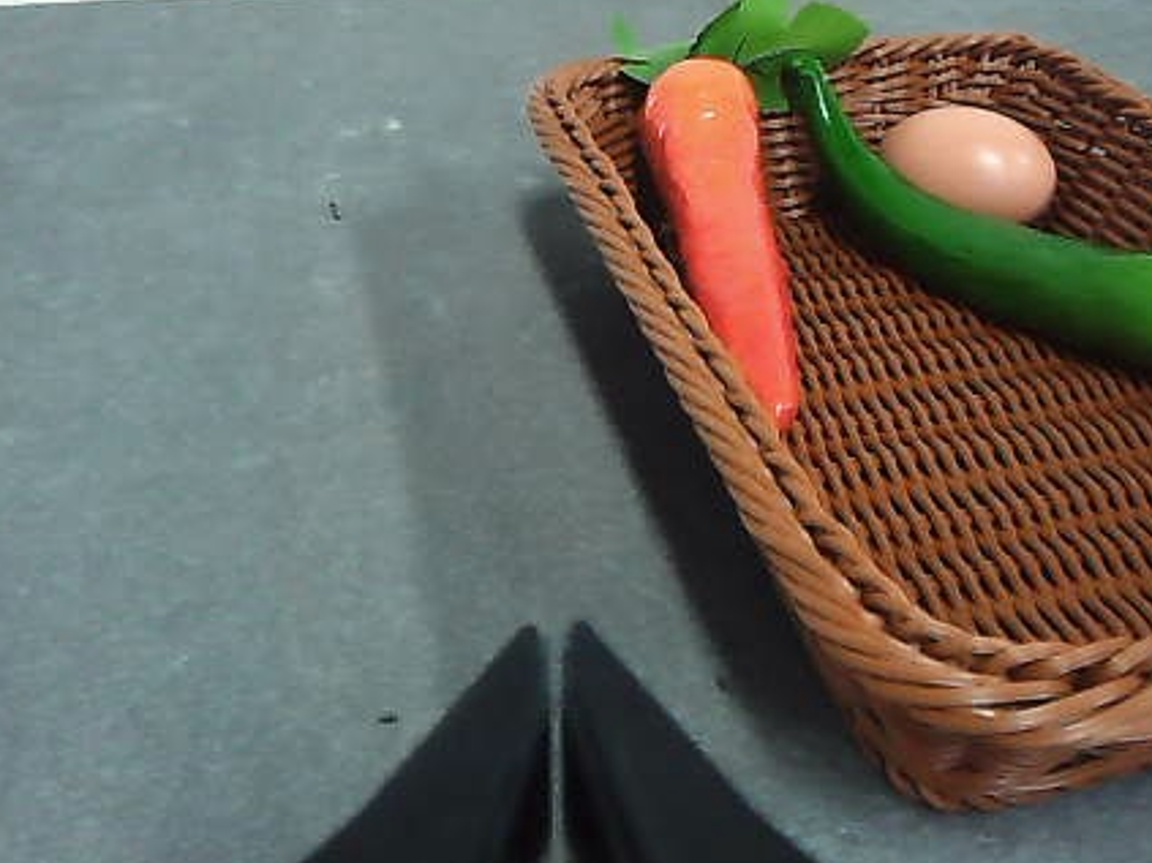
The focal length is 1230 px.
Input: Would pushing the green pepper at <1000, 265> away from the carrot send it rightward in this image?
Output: Yes.
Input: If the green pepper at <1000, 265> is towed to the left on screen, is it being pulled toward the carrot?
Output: Yes.
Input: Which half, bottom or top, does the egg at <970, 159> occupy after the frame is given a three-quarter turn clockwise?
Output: Top.
